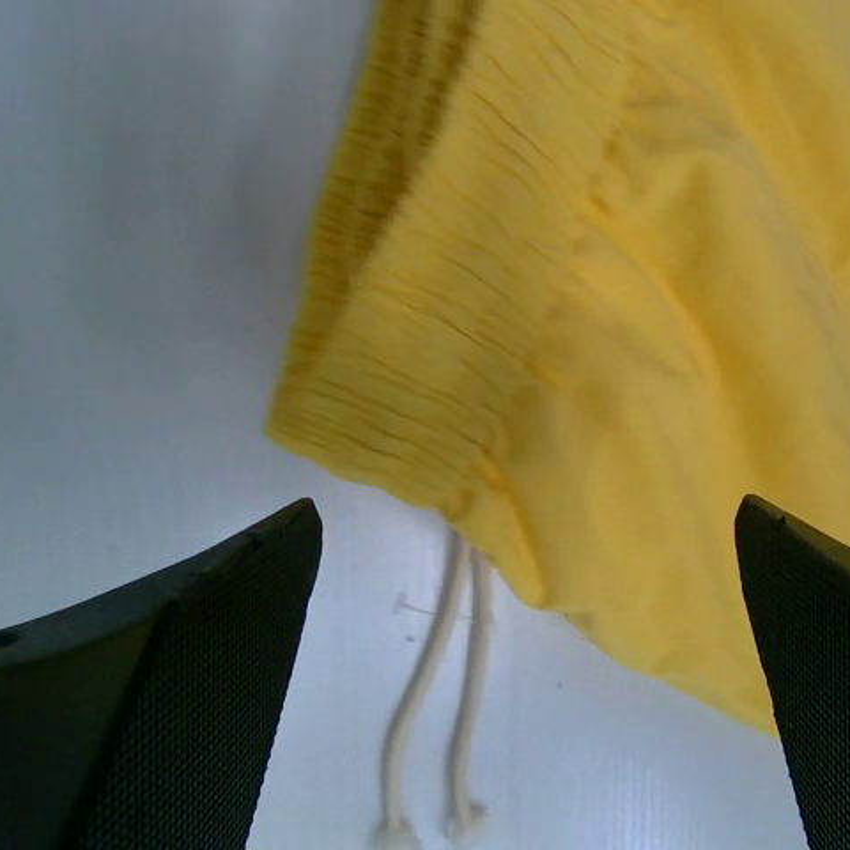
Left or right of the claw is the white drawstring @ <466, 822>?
Left.
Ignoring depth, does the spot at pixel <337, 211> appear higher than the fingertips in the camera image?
Yep.
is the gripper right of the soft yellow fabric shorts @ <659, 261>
Nope.
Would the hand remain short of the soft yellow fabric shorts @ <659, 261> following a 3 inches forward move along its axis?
Yep.
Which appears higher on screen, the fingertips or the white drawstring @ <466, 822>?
The fingertips.
